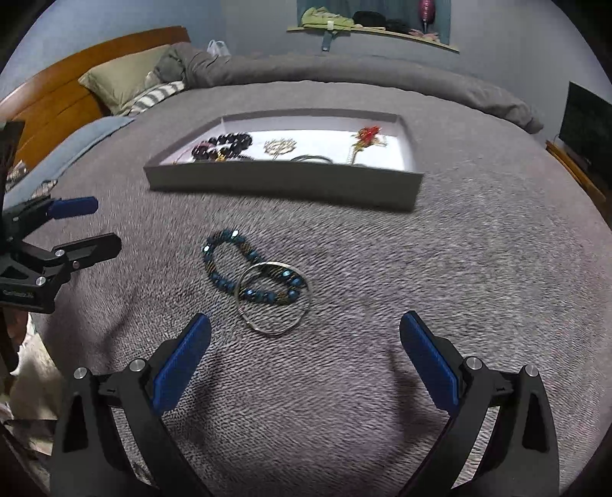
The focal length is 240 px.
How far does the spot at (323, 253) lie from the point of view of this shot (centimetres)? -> Roughly 15.3 centimetres.
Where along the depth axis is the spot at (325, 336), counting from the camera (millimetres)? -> I'd estimate 131 millimetres.
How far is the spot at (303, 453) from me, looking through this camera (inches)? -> Its depth is about 3.5 inches.
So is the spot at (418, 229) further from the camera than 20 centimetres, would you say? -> No
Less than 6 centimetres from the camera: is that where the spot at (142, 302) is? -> No
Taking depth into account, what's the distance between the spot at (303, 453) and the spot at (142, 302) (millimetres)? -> approx 153 millimetres
